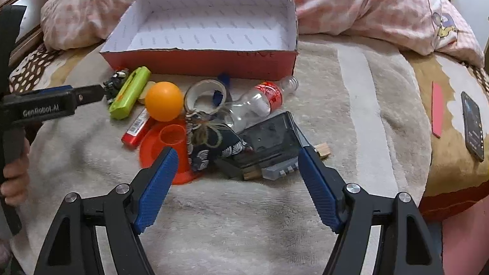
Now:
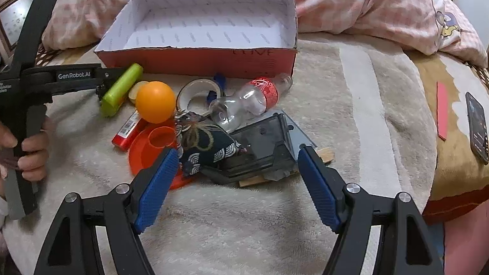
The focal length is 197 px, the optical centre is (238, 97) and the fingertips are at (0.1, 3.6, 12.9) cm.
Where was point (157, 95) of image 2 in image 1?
[166, 95]
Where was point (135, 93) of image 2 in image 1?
[144, 93]
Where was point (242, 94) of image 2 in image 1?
[248, 97]
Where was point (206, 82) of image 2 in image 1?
[213, 83]
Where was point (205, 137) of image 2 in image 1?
[214, 135]
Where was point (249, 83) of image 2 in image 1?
[255, 88]
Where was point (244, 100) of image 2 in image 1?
[251, 103]
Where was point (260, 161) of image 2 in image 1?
[265, 158]
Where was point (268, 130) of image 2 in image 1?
[273, 128]
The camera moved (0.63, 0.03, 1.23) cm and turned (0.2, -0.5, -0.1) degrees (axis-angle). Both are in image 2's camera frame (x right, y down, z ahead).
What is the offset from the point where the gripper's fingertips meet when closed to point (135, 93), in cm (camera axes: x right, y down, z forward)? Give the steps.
Match in image 1: (144, 93)
Lens distortion: too large to triangulate
Depth ≈ 20.2 cm
Right of the camera ≈ -11.8 cm
Down from the camera ≈ -0.4 cm
From the fingertips = (right, down, depth) − fingertips = (-11.8, -0.4, 20.2) − (0.1, 3.6, 12.9) = (-11.9, -4.0, 7.3) cm
Would closing now pinch that exact spot? no
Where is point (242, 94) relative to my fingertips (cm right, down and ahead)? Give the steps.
Match in image 1: (248, 97)
Lens distortion: small
With the camera's turn undone = (248, 97) rotated by (-0.2, 0.5, 0.1) degrees = (250, 98)
Disparity in x = 250 − 242 = 8 px, too small to triangulate
Depth ≈ 17.4 cm
Right of the camera = (x − centre x) × depth / focal length = (242 − 238) × 17.4 / 197 = 0.4 cm
Down from the camera = (y − centre y) × depth / focal length = (94 − 97) × 17.4 / 197 = -0.3 cm
From the fingertips = (right, down, depth) − fingertips = (0.4, -0.3, 17.4) − (0.1, 3.6, 12.9) = (0.3, -3.9, 4.5) cm
Would closing now pinch that exact spot? no
